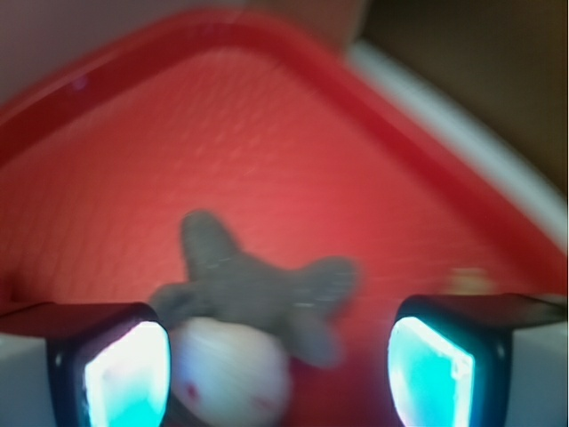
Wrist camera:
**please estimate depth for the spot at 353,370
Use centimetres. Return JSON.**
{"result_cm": 10.3}

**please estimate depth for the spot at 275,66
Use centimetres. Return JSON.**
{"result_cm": 16.1}

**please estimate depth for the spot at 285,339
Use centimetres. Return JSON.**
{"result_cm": 7.7}

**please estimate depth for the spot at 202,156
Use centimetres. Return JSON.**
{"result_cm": 13.5}

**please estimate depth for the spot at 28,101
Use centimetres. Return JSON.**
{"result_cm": 12.5}

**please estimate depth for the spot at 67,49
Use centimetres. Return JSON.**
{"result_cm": 13.1}

